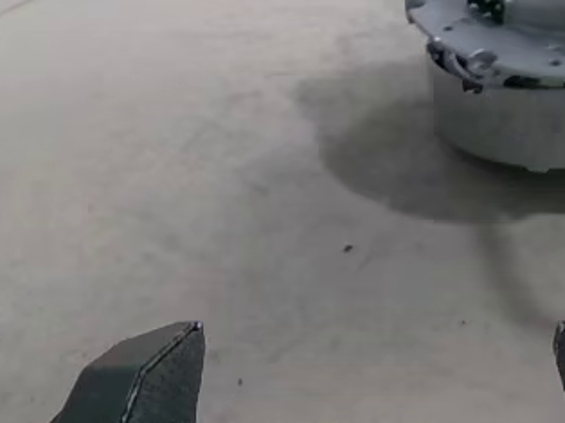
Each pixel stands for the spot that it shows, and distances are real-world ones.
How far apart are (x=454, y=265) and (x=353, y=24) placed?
5.82 inches

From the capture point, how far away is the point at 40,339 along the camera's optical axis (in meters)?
0.180

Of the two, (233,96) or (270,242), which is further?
(233,96)

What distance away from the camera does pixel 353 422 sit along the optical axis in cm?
15.0

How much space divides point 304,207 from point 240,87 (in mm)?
76

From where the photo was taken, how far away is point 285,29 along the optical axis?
0.985 feet

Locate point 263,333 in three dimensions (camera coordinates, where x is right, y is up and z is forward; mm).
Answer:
(-4, -30, 173)

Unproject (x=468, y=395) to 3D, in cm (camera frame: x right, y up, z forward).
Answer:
(4.1, -4.1, 15.2)

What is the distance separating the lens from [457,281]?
179 millimetres

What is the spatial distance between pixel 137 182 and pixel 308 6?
0.438 ft

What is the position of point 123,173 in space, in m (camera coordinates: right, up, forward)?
(-0.051, 0.012, 0.232)

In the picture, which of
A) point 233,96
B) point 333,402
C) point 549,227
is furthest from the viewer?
point 233,96

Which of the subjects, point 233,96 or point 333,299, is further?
point 233,96

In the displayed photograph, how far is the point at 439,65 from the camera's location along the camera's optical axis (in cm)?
19.5

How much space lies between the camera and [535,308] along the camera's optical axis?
6.66 inches

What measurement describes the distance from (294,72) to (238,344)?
0.432 ft

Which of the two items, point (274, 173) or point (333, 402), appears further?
point (274, 173)

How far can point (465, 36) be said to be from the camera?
0.192 m

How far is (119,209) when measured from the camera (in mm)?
217

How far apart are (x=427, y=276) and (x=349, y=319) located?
0.024 m

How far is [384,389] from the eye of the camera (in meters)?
0.156

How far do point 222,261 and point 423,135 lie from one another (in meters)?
0.082

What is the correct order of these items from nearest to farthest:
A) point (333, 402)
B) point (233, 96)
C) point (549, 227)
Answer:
point (333, 402) → point (549, 227) → point (233, 96)
